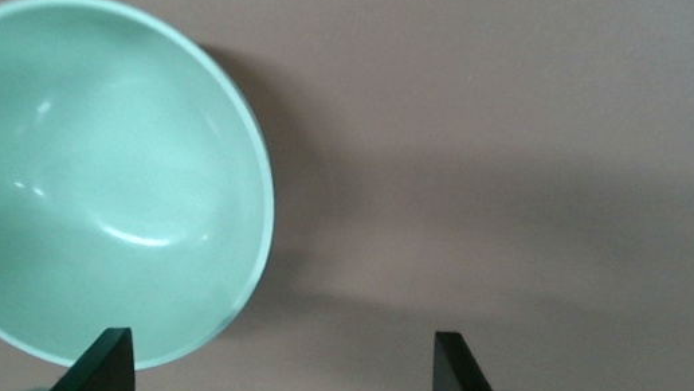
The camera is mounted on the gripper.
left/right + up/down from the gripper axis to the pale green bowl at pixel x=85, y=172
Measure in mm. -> left: 95 millimeters, up: 43 millimeters
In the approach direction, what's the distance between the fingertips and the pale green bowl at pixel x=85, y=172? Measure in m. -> 0.074 meters
